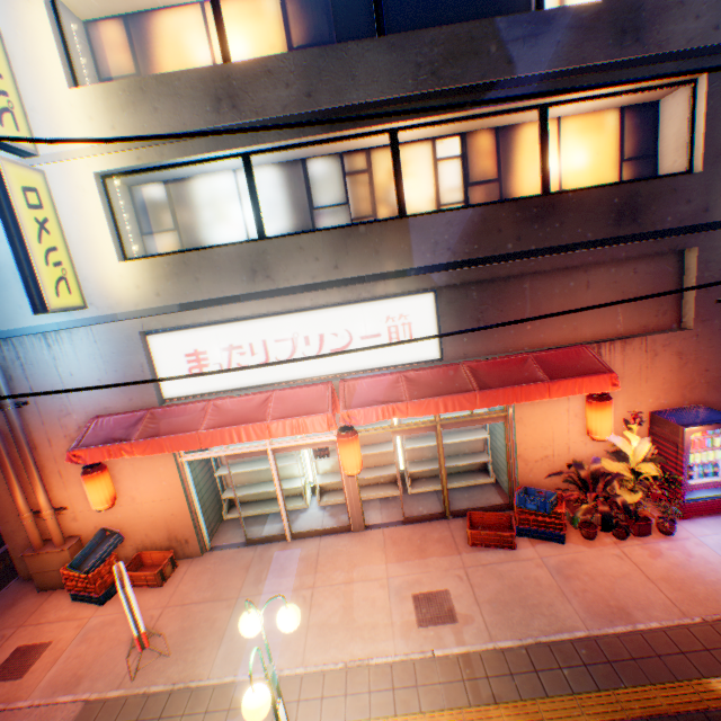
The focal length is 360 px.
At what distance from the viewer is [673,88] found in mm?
6648

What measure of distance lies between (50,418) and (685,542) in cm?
1308

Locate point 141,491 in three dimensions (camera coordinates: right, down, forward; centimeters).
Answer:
(-494, 296, 813)

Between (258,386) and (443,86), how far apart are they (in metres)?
6.75

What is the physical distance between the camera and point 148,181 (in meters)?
7.57

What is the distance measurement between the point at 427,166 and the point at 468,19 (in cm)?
274

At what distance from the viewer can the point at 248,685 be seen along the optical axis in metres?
5.53

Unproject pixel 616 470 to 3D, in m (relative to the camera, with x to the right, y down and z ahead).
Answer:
(5.14, 2.20, 7.23)

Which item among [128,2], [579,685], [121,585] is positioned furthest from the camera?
[128,2]

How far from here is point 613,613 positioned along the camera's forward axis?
578 centimetres

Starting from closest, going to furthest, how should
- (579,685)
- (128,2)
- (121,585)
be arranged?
1. (579,685)
2. (121,585)
3. (128,2)

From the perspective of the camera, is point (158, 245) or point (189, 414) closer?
point (189, 414)

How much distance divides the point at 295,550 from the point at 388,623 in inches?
112

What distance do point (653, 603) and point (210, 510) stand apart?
9.19 m

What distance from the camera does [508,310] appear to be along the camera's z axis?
7590 mm

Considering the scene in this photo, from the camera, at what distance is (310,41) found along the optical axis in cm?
713

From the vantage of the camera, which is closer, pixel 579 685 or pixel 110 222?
pixel 579 685

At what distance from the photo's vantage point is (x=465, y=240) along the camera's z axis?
7004 millimetres

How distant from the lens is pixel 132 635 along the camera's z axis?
669 cm

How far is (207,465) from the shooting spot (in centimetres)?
938

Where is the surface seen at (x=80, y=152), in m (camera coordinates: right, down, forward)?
(-5.13, -3.81, 6.61)

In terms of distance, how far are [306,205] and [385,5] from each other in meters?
4.02
